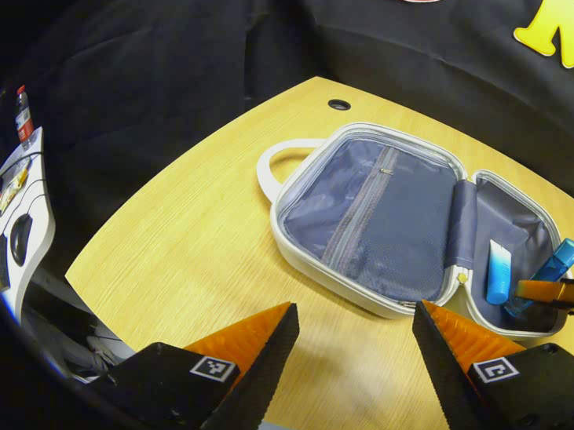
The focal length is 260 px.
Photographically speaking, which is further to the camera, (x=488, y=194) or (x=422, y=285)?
(x=488, y=194)

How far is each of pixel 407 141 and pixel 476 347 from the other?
35.0cm

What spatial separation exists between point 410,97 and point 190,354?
672mm

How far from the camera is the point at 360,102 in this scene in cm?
53.2

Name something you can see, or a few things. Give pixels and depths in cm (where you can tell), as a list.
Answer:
- wooden table (191,247): 30.2 cm
- blue tube (499,272): 23.7 cm
- mesh zip pocket (364,216)
- small suitcase (301,247): 24.9 cm

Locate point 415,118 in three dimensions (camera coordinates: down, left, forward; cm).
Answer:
(-27.5, -30.5, 51.3)

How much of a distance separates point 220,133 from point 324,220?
29.0 cm

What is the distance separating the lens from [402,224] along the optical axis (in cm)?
27.1

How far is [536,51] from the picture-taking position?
20.8 cm

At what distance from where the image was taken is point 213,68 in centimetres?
56.8

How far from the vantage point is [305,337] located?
240 millimetres

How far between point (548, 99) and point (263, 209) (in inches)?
27.07

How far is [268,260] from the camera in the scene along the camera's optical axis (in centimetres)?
29.4

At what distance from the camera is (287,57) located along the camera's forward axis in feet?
1.902

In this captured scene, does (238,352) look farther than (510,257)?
No

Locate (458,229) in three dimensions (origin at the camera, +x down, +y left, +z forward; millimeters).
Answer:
(22, -197, 239)

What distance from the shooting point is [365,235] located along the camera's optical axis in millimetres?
263

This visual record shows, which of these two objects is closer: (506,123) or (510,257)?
(510,257)
